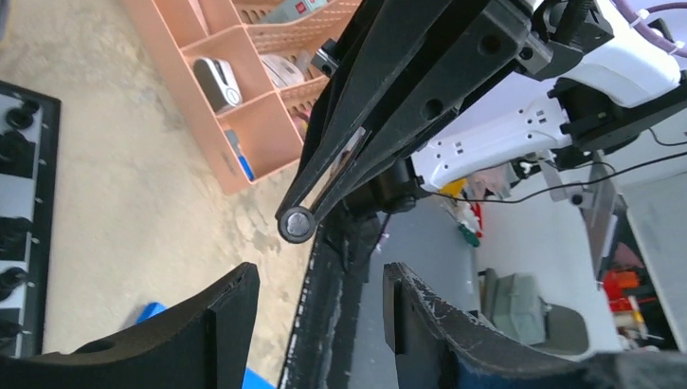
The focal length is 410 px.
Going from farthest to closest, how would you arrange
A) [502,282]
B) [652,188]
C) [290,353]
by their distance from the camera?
[652,188], [502,282], [290,353]

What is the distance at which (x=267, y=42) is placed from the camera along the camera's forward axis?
571 mm

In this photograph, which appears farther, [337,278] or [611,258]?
[611,258]

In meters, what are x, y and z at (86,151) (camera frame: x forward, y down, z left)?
(0.364, -0.038, 0.229)

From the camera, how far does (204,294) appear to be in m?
0.11

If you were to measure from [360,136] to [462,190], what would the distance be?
0.89m

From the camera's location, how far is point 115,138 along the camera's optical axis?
389 mm

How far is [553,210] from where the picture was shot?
9.123 ft

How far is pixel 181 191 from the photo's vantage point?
1.413 ft

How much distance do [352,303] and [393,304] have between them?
48.1 centimetres

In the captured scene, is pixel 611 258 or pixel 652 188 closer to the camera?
pixel 611 258

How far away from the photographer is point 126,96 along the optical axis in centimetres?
41.4

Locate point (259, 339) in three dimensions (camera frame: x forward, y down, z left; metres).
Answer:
(0.449, 0.161, 0.094)

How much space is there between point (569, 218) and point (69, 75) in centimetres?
293.2

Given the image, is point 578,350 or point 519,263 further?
point 519,263

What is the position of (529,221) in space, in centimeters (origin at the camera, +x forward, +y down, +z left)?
(282.7, 19.0, -130.1)

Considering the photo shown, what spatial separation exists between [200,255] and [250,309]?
31.8cm

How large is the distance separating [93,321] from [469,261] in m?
0.92

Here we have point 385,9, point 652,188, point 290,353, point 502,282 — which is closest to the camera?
point 385,9

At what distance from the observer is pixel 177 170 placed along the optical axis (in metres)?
0.44

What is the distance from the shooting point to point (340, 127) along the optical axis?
17.5 centimetres

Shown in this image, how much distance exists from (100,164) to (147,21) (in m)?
0.17

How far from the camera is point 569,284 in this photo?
248.9 centimetres
